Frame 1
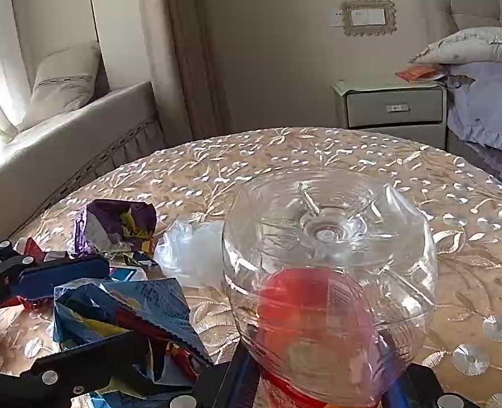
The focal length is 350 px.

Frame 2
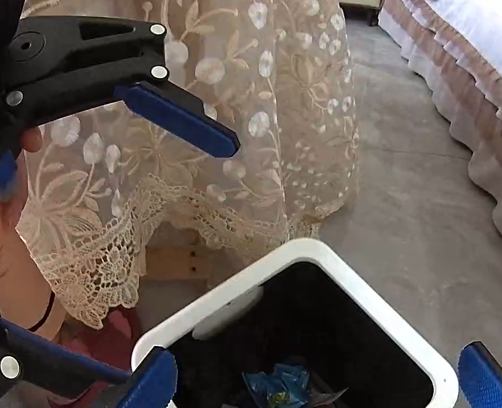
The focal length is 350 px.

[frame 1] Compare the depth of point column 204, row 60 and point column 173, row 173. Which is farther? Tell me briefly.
point column 204, row 60

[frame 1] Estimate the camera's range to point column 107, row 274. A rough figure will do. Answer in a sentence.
It's 19 cm away.

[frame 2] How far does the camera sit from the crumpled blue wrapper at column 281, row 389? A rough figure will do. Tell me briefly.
Looks like 42 cm.

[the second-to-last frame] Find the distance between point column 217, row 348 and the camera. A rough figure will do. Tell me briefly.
23 cm.

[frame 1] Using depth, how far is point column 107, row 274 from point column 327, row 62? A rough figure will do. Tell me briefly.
About 172 cm.

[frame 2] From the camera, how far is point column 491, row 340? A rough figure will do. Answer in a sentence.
It's roughly 49 cm from the lens.

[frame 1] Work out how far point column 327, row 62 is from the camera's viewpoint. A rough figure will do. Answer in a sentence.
It's about 166 cm away.

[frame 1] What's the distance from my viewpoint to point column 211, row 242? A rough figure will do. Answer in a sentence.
Its depth is about 28 cm.

